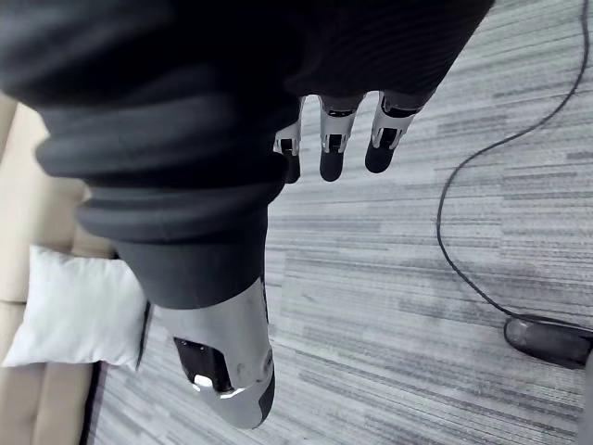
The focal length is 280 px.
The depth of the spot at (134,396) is 104 centimetres.
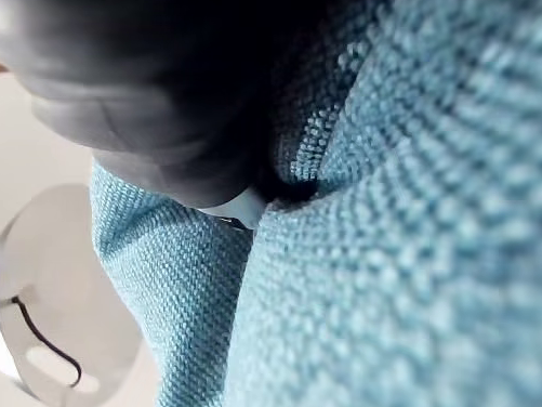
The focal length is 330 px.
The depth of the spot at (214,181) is 7 centimetres.
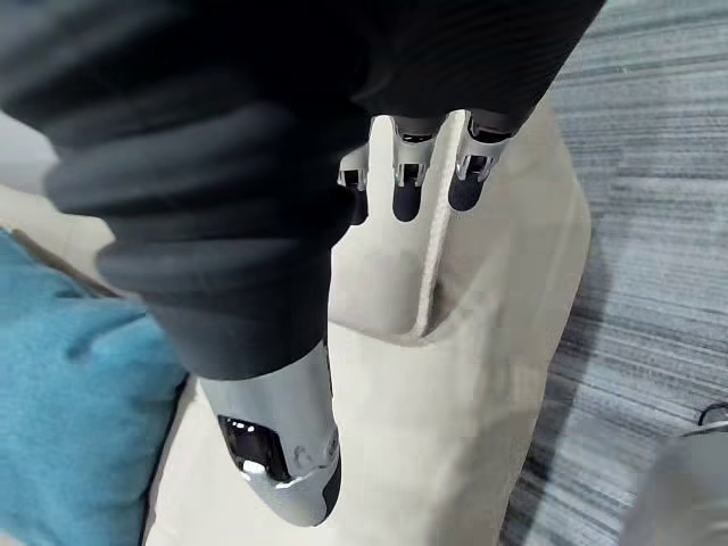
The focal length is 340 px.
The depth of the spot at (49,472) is 42 centimetres.
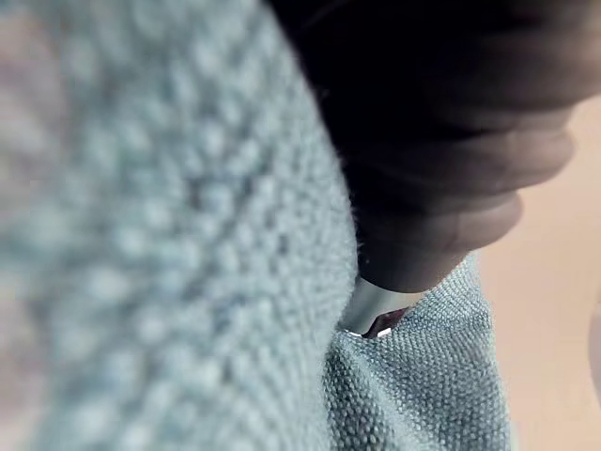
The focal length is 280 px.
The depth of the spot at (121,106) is 3 centimetres.
